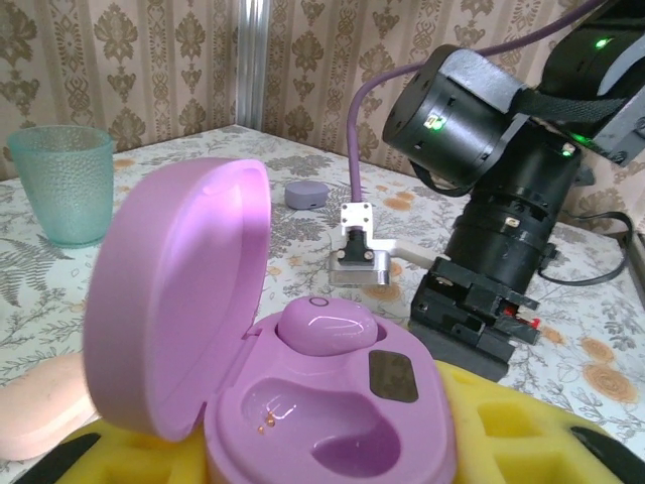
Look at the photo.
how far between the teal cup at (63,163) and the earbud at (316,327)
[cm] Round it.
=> 33 cm or so.
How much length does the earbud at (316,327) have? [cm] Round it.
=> It's about 2 cm long.
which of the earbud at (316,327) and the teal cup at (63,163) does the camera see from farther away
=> The teal cup is deeper.
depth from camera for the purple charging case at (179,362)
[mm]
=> The depth is 63 mm.
